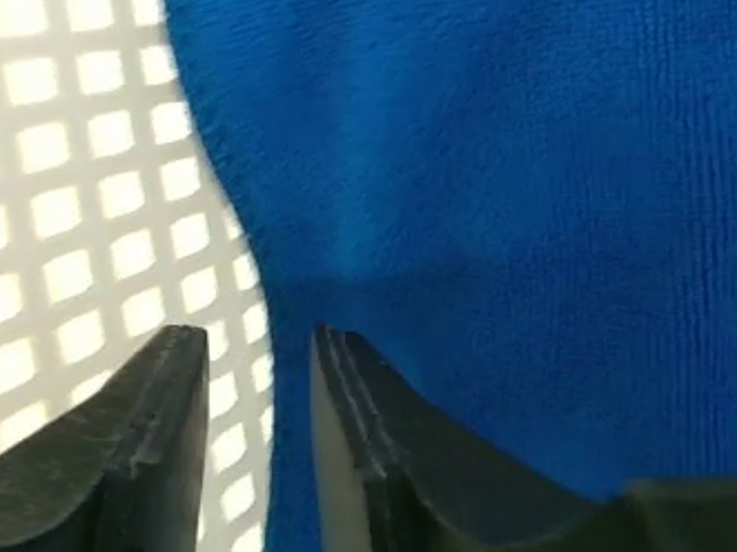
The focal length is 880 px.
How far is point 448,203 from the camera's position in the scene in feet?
0.456

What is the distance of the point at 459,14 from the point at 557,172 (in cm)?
2.8

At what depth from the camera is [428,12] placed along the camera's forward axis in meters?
0.136

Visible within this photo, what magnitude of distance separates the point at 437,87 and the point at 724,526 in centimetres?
11.0

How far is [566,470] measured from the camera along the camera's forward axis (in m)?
0.141

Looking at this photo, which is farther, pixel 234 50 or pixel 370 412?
pixel 234 50

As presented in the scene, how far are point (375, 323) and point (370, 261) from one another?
0.011 m

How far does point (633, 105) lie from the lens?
0.421 ft

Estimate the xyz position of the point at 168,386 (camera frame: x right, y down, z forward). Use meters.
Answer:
(-0.025, 0.014, 0.109)

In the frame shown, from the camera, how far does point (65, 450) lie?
0.285ft

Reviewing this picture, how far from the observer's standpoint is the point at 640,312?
13.2 centimetres

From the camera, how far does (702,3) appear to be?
0.124 metres

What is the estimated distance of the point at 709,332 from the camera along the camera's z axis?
0.426 ft

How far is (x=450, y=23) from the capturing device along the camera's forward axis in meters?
0.135

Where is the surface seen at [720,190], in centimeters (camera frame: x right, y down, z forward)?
(4.8, -1.2, 12.6)

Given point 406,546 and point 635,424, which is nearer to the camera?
point 406,546

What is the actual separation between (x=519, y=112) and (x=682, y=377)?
0.147ft

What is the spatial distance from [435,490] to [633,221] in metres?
0.066

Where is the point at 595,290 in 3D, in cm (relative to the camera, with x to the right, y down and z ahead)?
(3.3, 0.2, 13.3)

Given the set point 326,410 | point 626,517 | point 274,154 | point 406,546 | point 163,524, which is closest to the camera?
point 626,517

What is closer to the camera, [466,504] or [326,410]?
[466,504]

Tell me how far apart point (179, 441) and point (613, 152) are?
0.240 ft

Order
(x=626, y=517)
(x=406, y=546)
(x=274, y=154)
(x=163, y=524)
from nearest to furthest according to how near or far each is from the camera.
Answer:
(x=626, y=517), (x=406, y=546), (x=163, y=524), (x=274, y=154)
